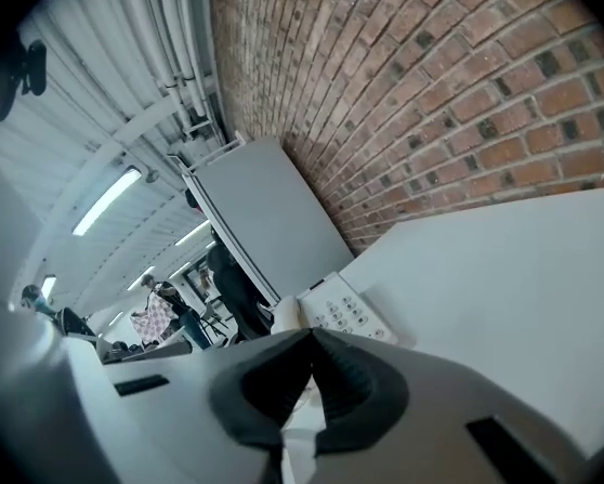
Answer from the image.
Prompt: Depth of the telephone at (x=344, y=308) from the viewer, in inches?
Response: 10.2 inches

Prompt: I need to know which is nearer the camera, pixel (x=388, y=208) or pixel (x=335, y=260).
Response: pixel (x=388, y=208)

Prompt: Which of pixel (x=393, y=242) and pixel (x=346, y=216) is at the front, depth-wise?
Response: pixel (x=393, y=242)

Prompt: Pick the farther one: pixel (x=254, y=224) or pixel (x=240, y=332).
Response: pixel (x=240, y=332)

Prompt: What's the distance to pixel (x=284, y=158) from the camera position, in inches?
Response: 34.0 inches

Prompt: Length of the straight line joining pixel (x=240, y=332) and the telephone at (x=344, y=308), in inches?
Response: 41.0 inches

